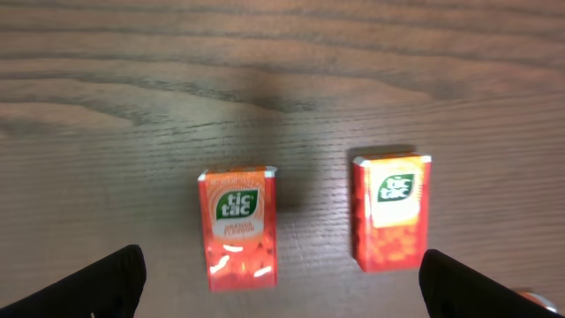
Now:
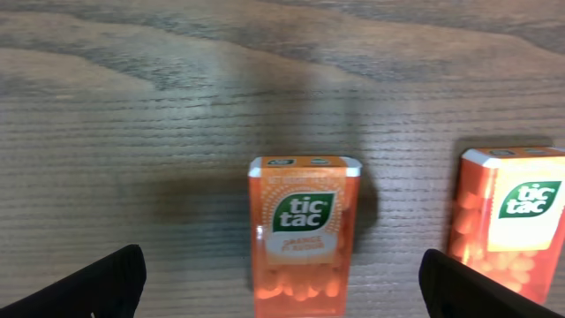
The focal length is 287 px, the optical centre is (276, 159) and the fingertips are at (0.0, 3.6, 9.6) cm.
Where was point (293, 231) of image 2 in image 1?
[231, 218]
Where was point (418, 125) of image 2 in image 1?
[319, 141]
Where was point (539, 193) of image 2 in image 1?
[402, 183]
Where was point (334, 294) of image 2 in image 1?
[266, 266]
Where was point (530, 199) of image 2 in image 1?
[396, 187]
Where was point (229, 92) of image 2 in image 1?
[184, 124]
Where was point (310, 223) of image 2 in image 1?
[242, 212]
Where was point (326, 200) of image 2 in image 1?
[252, 195]
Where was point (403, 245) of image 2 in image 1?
[322, 230]
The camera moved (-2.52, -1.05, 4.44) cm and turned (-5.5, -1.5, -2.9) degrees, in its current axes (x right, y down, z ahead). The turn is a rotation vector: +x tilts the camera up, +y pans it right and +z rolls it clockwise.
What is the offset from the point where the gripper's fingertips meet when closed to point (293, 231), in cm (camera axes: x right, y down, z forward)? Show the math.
Match in image 1: (231, 218)
Lens distortion: small
With the camera's turn undone = (231, 218) rotated by (5.5, 1.5, 2.9) degrees = (237, 187)
Parallax in x = 237 - 293 = -56 px
Pixels from centre = 237 - 276 = -39 px
Depth = (focal length * move right - pixels from centre * move ahead) / parallax = (287 * (-2.52) - (-39) * 4.44) / (-56) = (-723.24 - (-173.16)) / (-56) = -550.08 / (-56) = 9.8 cm
Right of the camera = (x - centre x) * depth / focal length = (293 - 276) * 9.8 / 287 = 0.6 cm
Down from the camera = (y - centre y) * depth / focal length = (231 - 159) * 9.8 / 287 = 2.5 cm
Offset = (right, down, depth) - fingertips = (0.6, 2.5, 9.8) - (0.0, 3.6, 9.6) = (0.6, -1.1, 0.2) cm
Would the fingertips close on that exact spot? maybe
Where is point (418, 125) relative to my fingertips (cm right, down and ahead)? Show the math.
Match in image 1: (319, 141)
Lens distortion: small
With the camera's turn undone = (319, 141) rotated by (5.5, 1.5, 2.9) degrees = (329, 115)
Parallax in x = 329 - 418 = -89 px
Pixels from centre = 329 - 276 = 53 px
Depth = (focal length * move right - pixels from centre * move ahead) / parallax = (287 * (-2.52) - 53 * 4.44) / (-89) = (-723.24 - 235.32) / (-89) = -958.56 / (-89) = 10.8 cm
Right of the camera = (x - centre x) * depth / focal length = (418 - 276) * 10.8 / 287 = 5.3 cm
Down from the camera = (y - centre y) * depth / focal length = (125 - 159) * 10.8 / 287 = -1.3 cm
Offset = (right, down, depth) - fingertips = (5.3, -1.3, 10.8) - (0.0, 3.6, 9.6) = (5.3, -4.9, 1.2) cm
Would the fingertips close on that exact spot? no
